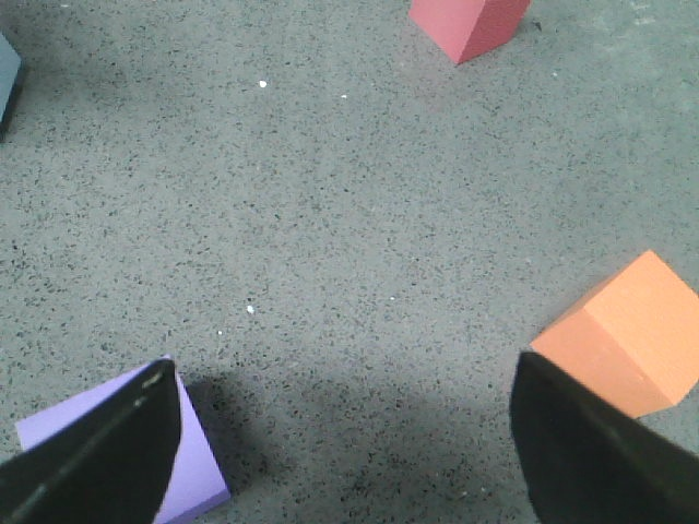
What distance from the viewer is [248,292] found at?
0.308 metres

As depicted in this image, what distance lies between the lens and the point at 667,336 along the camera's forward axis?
0.268m

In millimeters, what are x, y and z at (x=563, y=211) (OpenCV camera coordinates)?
(150, -26, 374)

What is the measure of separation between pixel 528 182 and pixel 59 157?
0.306m

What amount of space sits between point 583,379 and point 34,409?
0.928ft

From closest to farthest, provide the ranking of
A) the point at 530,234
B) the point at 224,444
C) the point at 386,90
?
1. the point at 224,444
2. the point at 530,234
3. the point at 386,90

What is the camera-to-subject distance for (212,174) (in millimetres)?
340

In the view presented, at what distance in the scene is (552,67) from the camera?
17.31 inches

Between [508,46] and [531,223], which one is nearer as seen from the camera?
[531,223]

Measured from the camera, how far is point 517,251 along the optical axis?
0.352m

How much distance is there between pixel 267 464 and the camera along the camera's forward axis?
26.9cm

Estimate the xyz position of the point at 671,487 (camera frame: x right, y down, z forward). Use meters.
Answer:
(0.040, 0.030, 0.067)

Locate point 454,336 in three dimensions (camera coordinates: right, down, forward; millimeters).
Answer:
(64, 52, 317)

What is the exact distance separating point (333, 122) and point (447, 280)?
13.5 cm

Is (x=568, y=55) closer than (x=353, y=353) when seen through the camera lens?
No

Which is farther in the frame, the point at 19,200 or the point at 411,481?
the point at 19,200

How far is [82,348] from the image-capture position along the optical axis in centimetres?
27.9

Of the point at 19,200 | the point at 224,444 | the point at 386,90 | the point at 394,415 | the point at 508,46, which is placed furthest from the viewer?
the point at 508,46

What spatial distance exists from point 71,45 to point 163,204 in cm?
14.2

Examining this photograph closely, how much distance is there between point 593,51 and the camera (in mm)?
457

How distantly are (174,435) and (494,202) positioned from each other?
1.001 feet

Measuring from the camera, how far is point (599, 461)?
7.9 cm

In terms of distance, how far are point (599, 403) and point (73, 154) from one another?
1.081 feet
